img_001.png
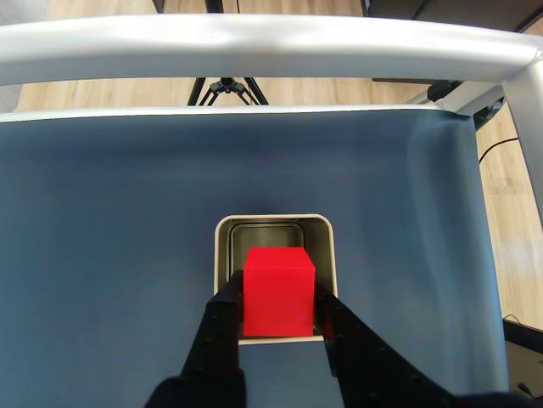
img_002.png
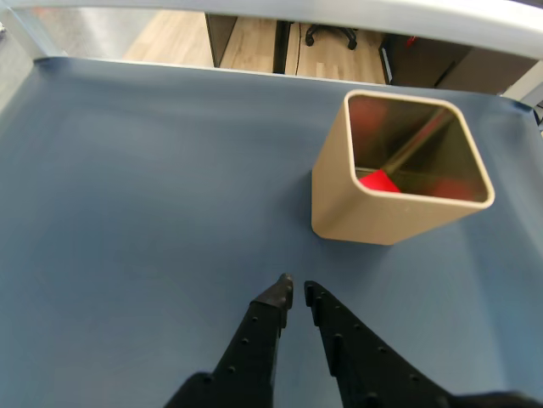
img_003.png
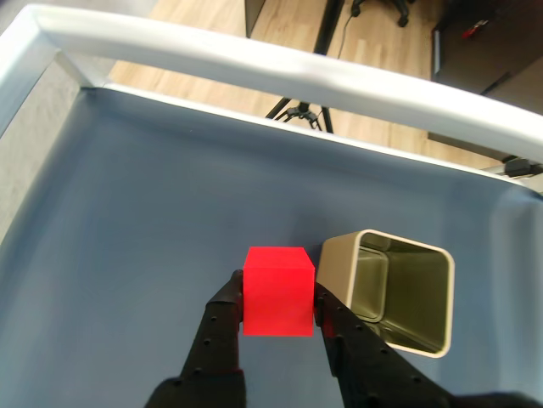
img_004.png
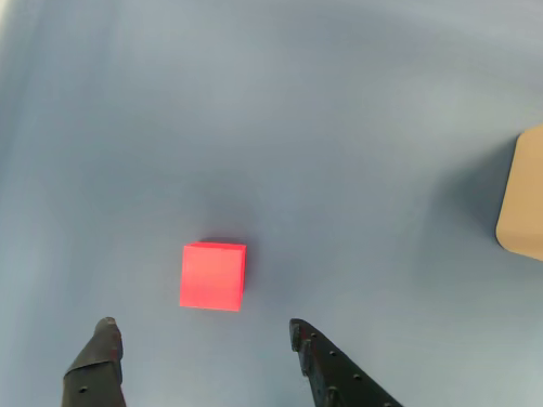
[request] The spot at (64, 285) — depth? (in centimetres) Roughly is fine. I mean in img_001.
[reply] 21 centimetres.
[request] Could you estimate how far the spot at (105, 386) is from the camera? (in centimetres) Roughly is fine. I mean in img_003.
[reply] 22 centimetres.
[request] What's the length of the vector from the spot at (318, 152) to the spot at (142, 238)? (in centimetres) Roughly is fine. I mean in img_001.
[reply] 20 centimetres.
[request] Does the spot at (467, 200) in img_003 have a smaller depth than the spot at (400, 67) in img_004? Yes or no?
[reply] No.
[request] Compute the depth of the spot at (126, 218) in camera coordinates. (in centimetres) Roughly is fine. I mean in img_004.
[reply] 16 centimetres.
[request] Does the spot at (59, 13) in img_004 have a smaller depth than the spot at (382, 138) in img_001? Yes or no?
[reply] Yes.
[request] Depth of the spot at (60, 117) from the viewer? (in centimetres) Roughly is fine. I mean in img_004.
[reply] 16 centimetres.
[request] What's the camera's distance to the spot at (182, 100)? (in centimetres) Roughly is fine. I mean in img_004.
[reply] 17 centimetres.
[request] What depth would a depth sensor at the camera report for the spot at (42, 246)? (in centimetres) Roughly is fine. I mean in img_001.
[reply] 21 centimetres.
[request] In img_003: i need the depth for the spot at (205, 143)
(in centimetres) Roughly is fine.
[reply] 25 centimetres.
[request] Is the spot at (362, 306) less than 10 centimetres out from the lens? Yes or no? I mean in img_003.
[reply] No.
